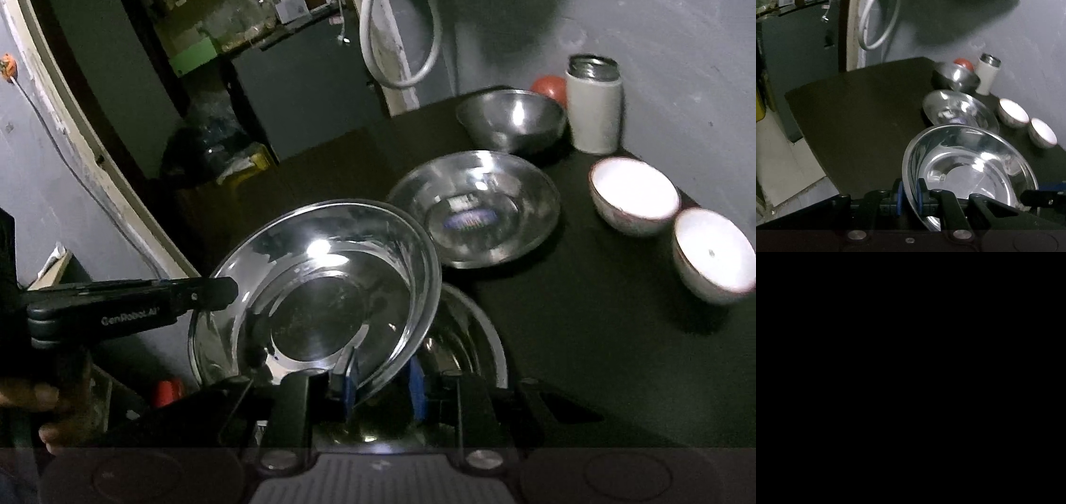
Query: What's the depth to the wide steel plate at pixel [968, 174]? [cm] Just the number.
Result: 18.8
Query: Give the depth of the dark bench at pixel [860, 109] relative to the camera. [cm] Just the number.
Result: 32.6
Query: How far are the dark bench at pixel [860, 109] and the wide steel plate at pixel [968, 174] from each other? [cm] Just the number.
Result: 22.7
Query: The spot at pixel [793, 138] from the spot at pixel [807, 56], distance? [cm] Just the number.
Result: 59.5
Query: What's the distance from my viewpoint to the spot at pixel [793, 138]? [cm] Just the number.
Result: 107.6
